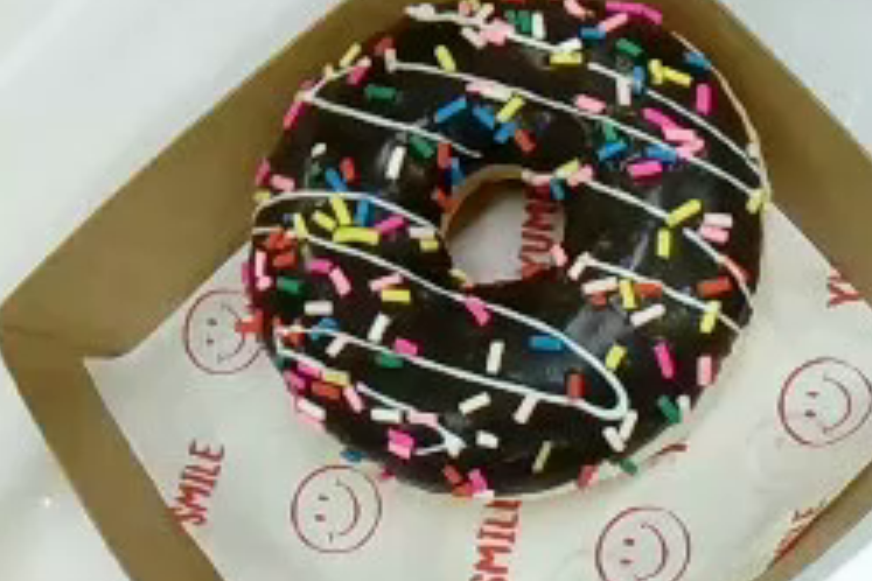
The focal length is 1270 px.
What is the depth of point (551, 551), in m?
0.23
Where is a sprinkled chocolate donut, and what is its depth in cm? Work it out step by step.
Location: (516, 386)
Opposite edges: (253, 241), (761, 241)
Span in pixels = 761 − 253 = 508 px
Actual span ≈ 8.8 cm
Distance from the camera = focal length × actual span ÷ span in pixels = 1270 × 8.8 ÷ 508 = 22.0 cm
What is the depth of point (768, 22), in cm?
24.1
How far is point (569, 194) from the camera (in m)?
0.21
